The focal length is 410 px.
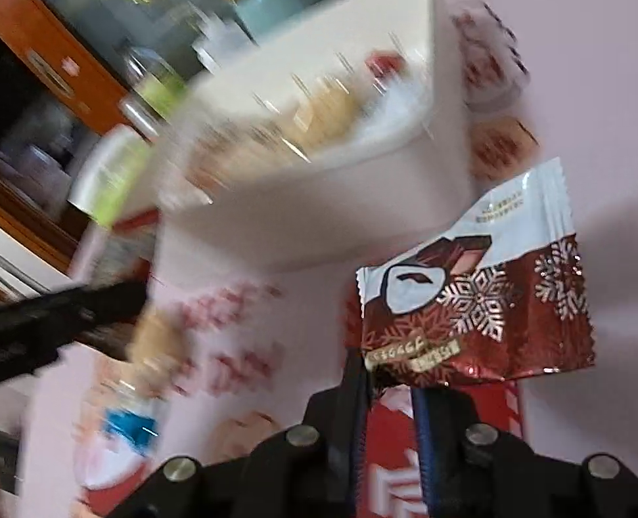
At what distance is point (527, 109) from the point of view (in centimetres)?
24.1

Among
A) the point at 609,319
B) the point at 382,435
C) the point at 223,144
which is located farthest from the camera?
the point at 223,144

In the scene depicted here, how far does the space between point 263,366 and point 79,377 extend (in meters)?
0.34

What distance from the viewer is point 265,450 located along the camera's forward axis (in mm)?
74

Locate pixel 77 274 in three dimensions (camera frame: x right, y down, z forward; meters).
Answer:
(-0.453, 0.030, 0.648)

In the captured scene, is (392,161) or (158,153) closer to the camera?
(392,161)

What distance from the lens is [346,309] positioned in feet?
0.80

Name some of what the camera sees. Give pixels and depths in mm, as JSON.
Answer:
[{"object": "red-and-white chocolate wrapper", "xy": [479, 287], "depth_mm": 87}]

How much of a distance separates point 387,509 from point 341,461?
0.410ft

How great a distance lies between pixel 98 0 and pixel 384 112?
0.70 meters

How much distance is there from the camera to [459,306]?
0.09 metres

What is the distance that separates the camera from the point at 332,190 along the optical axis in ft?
0.68

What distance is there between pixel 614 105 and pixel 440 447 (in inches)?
10.00

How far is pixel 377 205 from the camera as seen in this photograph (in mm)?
212

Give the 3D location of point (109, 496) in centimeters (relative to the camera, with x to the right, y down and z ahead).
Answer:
(-20.8, 21.8, 29.3)

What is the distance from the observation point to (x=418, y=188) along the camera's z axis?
0.20 metres

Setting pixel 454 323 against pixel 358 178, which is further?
pixel 358 178

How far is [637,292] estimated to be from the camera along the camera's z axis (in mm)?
144
